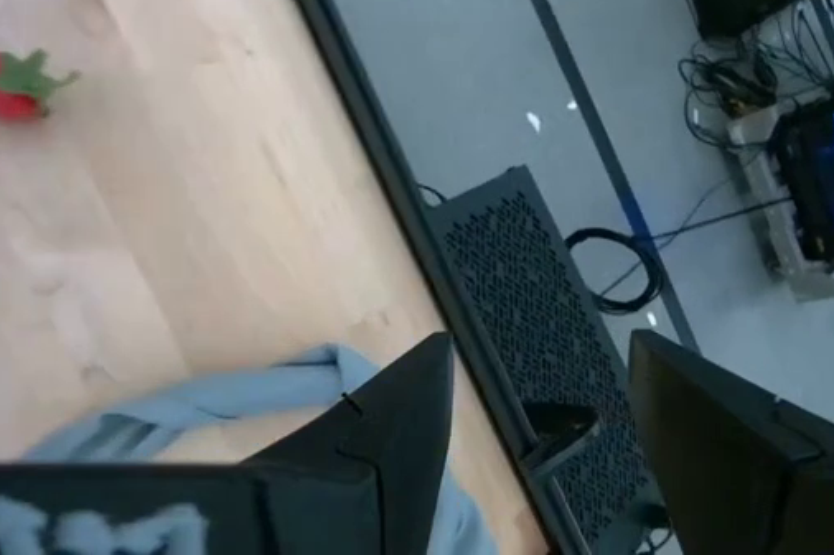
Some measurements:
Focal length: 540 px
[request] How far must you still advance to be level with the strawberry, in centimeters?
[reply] About 18.4 centimeters.
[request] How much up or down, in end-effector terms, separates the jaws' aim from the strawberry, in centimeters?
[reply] 4.4 centimeters up.
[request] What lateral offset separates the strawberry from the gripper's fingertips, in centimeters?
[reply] 25.2 centimeters to the left.
